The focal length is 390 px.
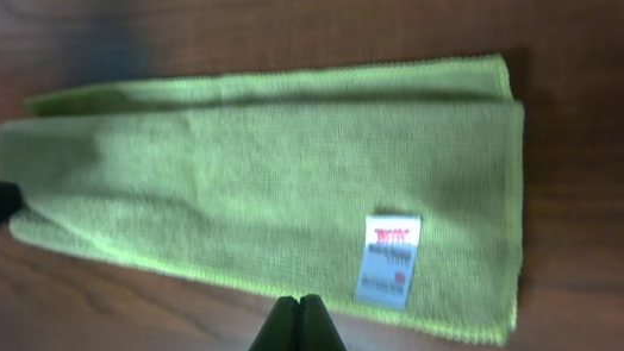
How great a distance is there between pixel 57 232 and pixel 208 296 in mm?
108

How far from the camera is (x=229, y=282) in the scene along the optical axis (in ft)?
0.605

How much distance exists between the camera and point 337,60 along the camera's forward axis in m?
0.200

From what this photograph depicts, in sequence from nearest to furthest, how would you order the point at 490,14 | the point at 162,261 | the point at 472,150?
the point at 472,150 → the point at 490,14 → the point at 162,261

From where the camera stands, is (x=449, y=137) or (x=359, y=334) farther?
(x=359, y=334)

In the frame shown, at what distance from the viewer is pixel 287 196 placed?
6.90 inches

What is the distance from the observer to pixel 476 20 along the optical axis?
0.577 ft

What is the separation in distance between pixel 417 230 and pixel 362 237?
0.076 feet

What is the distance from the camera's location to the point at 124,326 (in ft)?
0.765

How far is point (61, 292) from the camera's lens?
0.259m

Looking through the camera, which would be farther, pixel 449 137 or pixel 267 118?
pixel 267 118

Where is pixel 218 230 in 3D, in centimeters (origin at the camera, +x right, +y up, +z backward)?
(-4.7, -2.7, -19.0)

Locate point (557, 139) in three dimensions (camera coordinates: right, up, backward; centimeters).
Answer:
(9.8, 1.4, -15.8)

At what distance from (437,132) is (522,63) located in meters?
0.056

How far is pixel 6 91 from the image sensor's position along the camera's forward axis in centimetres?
31.1

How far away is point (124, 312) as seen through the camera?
0.235 meters

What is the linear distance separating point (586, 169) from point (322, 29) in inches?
5.36

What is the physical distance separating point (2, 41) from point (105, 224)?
23.5 cm

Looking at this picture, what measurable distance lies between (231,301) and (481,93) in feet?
0.514

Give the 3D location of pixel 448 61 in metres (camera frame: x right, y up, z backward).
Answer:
(0.061, 0.052, -0.178)

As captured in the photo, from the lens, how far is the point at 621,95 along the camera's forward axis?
0.152 metres

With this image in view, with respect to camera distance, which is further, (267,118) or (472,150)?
(267,118)

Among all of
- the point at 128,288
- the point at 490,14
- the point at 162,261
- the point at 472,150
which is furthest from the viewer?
the point at 128,288
